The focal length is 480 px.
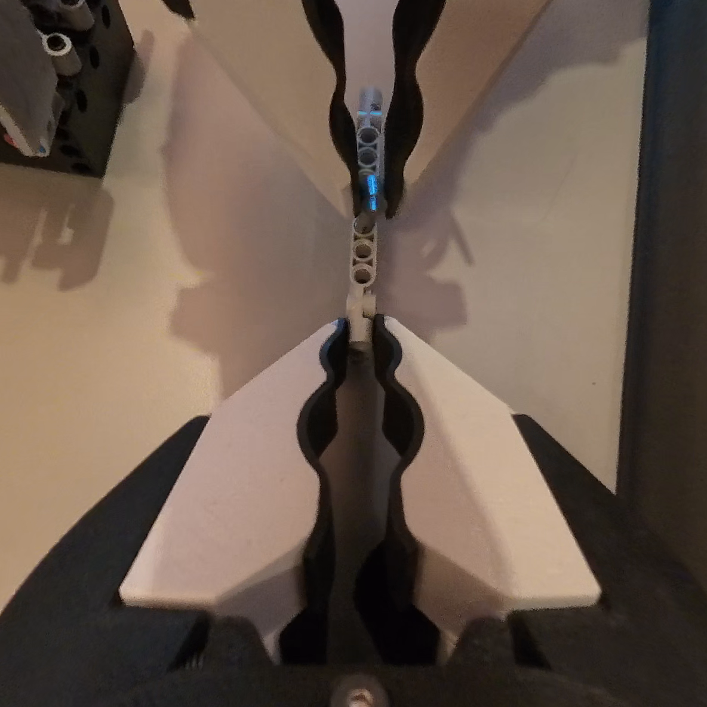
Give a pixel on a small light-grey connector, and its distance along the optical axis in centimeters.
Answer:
(360, 309), 13.6 centimeters

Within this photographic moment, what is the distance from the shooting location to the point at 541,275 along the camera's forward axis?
174 millimetres

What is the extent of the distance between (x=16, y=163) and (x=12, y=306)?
0.05m

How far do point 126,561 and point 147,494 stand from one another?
12 millimetres

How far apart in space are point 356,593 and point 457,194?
141mm

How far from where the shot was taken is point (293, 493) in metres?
0.08

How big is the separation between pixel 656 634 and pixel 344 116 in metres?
0.11

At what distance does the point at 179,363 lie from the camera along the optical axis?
0.15 meters

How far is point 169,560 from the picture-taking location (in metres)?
0.07

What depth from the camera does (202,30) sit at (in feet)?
0.27

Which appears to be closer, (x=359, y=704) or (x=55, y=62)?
(x=359, y=704)

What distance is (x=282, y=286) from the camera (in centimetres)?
16.2

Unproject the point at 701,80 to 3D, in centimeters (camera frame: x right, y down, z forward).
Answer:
(13.3, -10.4, 18.5)

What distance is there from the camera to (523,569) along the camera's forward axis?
0.07 metres

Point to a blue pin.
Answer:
[371, 186]

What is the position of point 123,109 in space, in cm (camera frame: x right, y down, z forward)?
(-8.0, -8.5, 17.4)

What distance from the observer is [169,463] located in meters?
0.08
